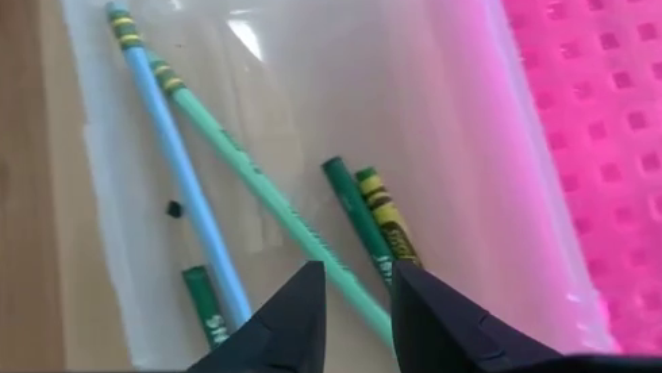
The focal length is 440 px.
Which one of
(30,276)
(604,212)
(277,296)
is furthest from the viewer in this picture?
(604,212)

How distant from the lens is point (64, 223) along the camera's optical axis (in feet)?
0.511

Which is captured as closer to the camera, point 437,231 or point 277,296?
point 277,296

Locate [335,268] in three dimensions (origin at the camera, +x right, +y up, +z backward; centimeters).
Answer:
(0.2, -3.0, -16.0)

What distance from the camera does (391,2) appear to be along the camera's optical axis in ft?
0.591

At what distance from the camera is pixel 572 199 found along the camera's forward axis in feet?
0.570

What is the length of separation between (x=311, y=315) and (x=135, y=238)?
0.108 m

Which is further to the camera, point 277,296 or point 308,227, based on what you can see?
point 308,227

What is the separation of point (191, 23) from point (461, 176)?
0.397 feet

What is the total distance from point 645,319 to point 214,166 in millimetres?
174

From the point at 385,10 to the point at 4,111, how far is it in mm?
152

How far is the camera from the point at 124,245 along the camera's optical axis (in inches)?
6.16

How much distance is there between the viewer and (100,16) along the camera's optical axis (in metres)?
0.169

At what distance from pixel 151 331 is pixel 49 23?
0.125 meters

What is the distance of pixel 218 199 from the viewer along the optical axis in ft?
0.533

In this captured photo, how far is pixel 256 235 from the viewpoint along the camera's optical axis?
0.162 meters

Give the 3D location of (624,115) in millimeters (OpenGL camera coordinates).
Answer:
(118, 28, -181)

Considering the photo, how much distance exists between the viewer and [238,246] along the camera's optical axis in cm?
16.0

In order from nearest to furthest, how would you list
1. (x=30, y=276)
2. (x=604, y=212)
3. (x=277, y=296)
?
(x=277, y=296)
(x=30, y=276)
(x=604, y=212)

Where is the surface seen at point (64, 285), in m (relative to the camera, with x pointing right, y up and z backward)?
(-0.097, -0.036, -0.152)

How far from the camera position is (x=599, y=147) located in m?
0.178

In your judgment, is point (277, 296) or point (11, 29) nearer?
point (277, 296)

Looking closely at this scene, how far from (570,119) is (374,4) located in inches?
3.57
